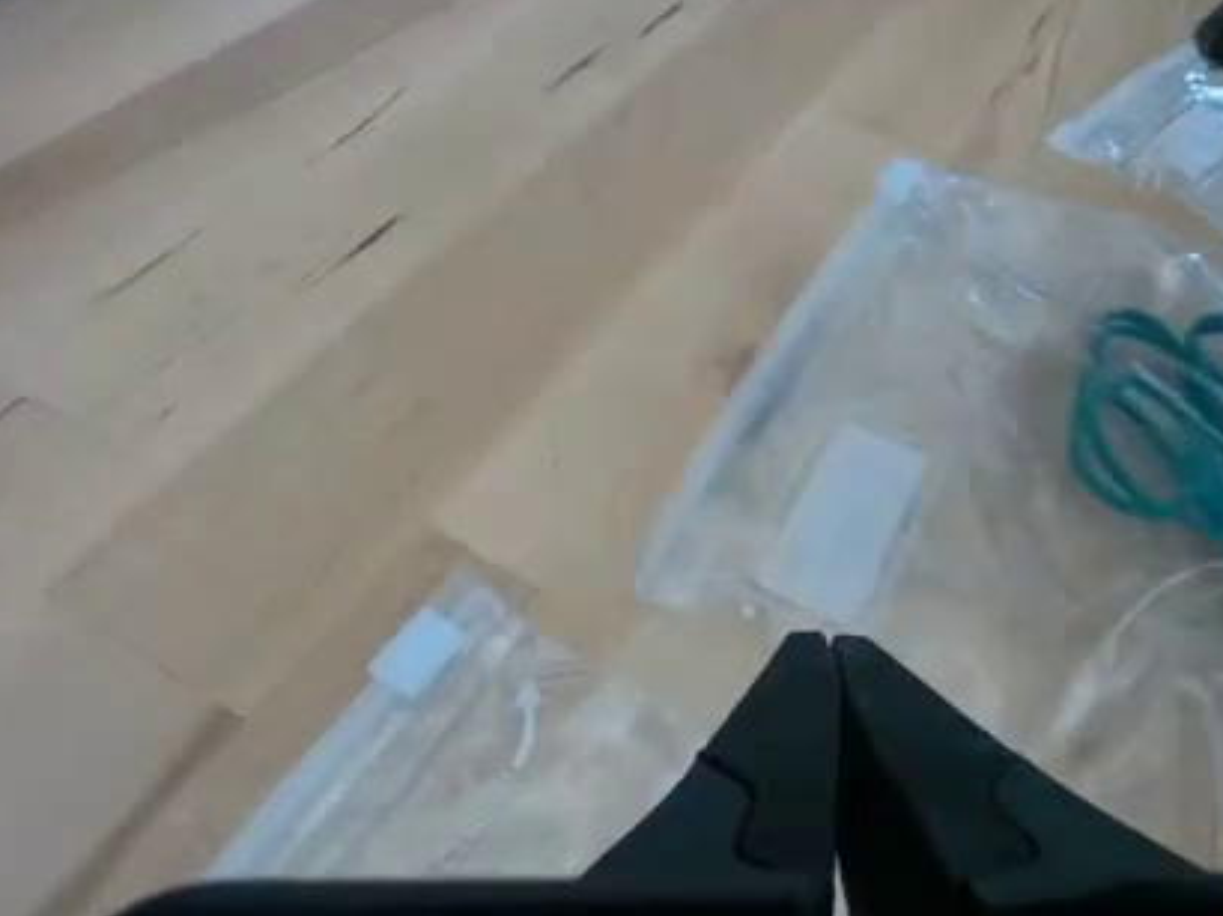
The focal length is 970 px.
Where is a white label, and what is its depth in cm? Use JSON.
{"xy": [845, 517], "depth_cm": 20.0}
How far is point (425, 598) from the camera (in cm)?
17.2
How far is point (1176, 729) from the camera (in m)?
0.188
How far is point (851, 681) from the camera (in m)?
0.089
